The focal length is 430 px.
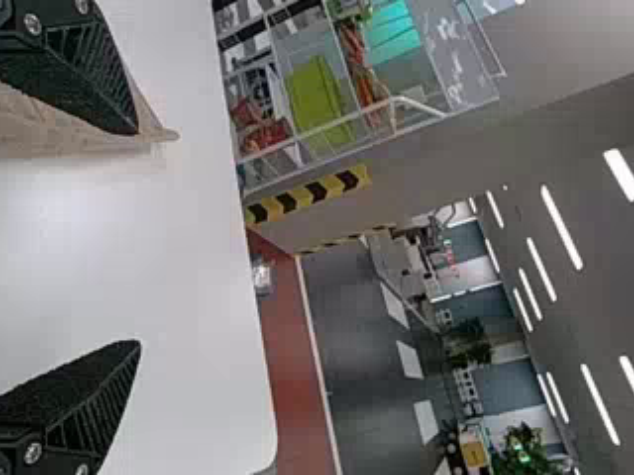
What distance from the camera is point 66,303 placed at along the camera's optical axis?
0.921ft

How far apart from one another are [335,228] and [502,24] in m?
1.520

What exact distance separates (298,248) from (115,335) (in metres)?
2.781

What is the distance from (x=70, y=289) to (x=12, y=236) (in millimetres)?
50

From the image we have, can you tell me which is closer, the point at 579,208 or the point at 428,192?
the point at 428,192

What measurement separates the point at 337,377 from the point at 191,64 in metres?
3.258

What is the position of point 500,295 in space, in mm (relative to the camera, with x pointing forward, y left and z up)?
(11636, -4918, -1570)

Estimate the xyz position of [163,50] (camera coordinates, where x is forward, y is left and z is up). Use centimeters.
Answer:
(53.7, 19.5, 23.8)

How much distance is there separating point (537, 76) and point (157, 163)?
2267mm

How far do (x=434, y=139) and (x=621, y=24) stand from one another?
101.7 centimetres

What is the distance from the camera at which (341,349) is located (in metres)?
3.883

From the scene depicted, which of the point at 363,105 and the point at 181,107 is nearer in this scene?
the point at 181,107

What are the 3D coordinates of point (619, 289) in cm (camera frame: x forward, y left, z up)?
(477.1, -332.5, -57.8)

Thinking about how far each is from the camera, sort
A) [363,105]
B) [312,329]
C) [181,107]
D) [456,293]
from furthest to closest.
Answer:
[456,293] > [312,329] > [363,105] > [181,107]

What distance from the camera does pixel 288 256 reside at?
332.9 centimetres

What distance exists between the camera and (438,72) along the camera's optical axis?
6.062ft

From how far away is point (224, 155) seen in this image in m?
0.598

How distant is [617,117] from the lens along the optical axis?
2.314m

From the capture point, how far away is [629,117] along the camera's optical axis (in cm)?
233.6

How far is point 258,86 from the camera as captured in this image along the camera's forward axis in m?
2.604

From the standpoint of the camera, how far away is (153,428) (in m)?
0.314

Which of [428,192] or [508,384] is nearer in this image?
[428,192]

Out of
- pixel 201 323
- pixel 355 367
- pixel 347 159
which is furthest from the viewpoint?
pixel 355 367
